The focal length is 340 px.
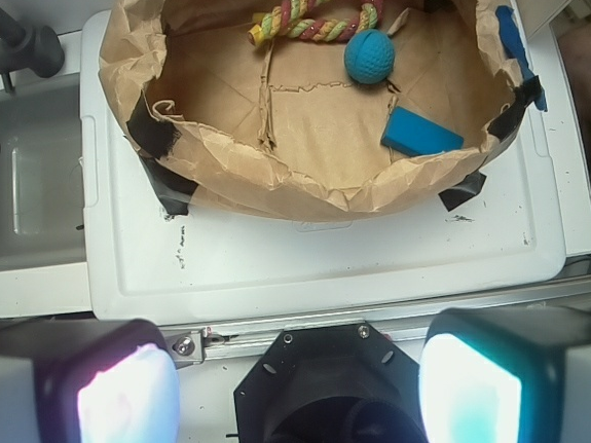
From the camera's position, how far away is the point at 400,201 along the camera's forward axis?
0.166m

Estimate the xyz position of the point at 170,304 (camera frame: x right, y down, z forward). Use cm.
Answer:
(-10.6, 7.0, 28.1)

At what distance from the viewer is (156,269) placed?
285 millimetres

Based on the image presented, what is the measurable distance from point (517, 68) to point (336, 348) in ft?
0.724

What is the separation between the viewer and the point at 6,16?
26.3cm

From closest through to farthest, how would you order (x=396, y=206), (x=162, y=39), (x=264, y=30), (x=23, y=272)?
(x=396, y=206)
(x=162, y=39)
(x=264, y=30)
(x=23, y=272)

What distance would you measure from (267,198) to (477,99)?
0.697 feet

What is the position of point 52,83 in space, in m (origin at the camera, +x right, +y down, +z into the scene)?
(-0.248, -0.141, 0.323)

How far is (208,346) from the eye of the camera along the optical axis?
0.911 feet

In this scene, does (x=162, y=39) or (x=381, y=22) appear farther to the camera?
(x=381, y=22)

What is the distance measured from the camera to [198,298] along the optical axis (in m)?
0.282

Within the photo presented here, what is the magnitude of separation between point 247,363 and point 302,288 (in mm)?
80

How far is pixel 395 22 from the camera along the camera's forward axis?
294 millimetres

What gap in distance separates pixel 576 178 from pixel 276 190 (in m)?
0.288

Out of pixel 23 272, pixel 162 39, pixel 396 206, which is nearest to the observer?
pixel 396 206

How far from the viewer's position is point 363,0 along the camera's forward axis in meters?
0.281

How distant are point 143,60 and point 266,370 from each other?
23.3 centimetres

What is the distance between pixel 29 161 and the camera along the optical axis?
37.9 cm

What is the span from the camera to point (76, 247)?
1.021 feet

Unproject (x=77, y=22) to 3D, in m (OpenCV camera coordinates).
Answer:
(-0.219, -0.201, 0.315)

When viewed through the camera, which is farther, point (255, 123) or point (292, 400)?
point (255, 123)

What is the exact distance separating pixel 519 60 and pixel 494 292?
0.184m
